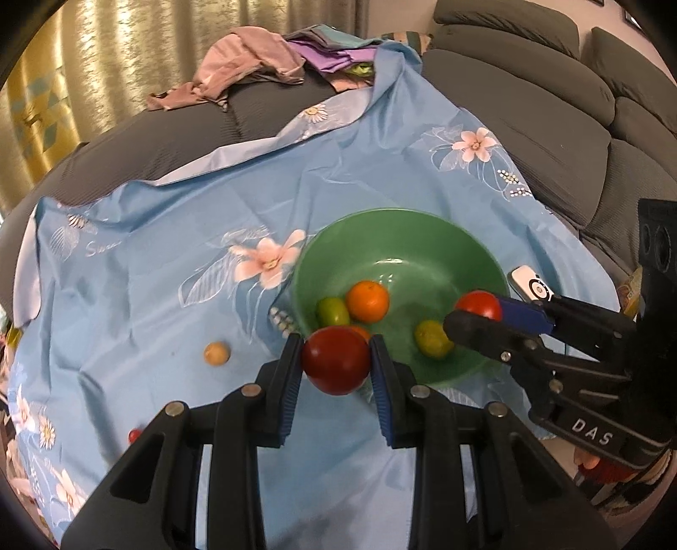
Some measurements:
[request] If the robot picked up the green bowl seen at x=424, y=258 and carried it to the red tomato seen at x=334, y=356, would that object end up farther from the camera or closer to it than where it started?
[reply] closer
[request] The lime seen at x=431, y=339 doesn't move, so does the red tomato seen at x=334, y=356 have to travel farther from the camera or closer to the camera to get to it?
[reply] farther
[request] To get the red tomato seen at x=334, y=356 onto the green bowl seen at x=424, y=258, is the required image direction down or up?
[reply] up
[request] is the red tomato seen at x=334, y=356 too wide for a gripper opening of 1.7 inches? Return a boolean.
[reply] false
